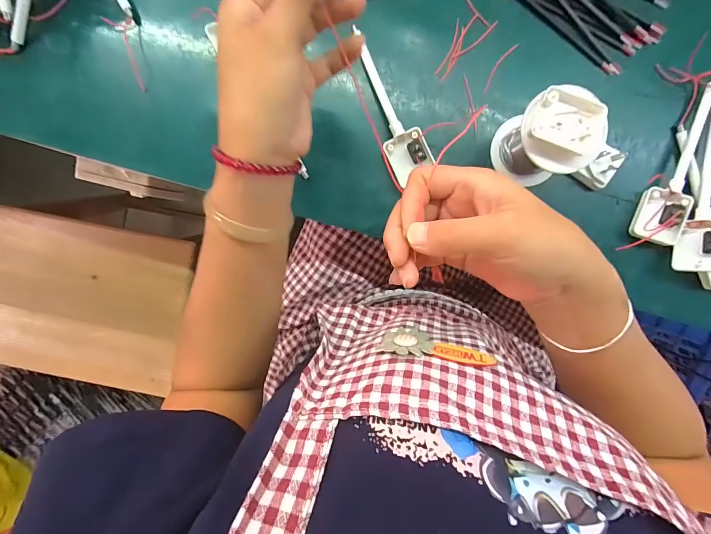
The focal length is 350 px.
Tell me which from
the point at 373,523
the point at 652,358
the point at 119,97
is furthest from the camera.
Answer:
the point at 119,97

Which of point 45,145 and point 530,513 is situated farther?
point 45,145

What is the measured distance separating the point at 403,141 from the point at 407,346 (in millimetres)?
200

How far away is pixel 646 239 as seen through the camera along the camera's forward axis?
1.070 ft

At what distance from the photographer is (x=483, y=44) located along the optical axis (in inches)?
12.83

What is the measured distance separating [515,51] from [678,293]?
0.935 feet

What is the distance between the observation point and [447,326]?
0.27 meters

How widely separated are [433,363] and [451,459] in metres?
0.05

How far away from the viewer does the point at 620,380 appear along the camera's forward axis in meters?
0.25

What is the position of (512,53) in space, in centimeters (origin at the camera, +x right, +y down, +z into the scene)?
(14.9, -20.2, 32.8)

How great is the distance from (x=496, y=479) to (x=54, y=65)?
1.571ft

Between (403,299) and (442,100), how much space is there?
20.7cm

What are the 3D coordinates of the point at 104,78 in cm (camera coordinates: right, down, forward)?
(-23.2, -17.4, 32.1)

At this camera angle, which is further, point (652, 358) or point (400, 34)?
point (400, 34)

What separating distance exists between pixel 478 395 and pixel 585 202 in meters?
0.26

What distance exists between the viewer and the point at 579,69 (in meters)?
0.33

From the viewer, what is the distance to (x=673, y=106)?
331 millimetres

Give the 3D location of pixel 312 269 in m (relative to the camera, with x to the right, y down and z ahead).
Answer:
(-0.052, 0.003, 0.422)

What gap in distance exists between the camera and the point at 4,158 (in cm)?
100.1

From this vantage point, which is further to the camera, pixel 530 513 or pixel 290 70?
pixel 290 70

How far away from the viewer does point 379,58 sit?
33.0cm

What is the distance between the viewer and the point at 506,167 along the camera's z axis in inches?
12.95

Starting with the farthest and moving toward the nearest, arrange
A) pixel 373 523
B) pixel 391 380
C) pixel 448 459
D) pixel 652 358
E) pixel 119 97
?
pixel 119 97
pixel 652 358
pixel 391 380
pixel 448 459
pixel 373 523
